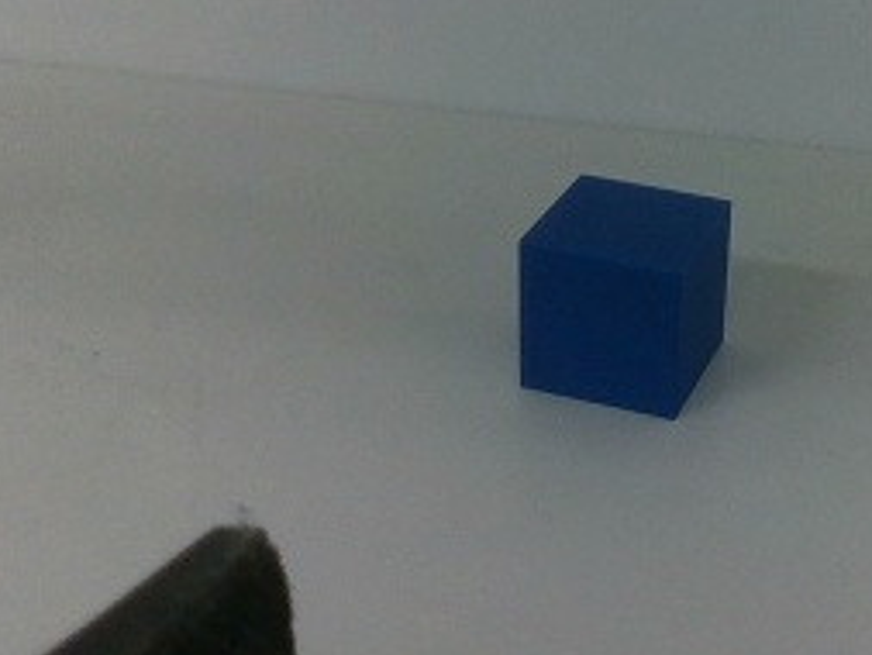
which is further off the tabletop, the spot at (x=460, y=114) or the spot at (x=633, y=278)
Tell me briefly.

It's the spot at (x=633, y=278).

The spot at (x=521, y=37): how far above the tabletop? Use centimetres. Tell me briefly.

It's 3.7 cm up.

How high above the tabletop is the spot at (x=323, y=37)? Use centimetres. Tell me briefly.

Its height is 2.8 cm.

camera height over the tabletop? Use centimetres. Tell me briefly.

The camera is at 25.7 cm.

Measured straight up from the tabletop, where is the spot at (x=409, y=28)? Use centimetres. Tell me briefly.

Its height is 3.6 cm.

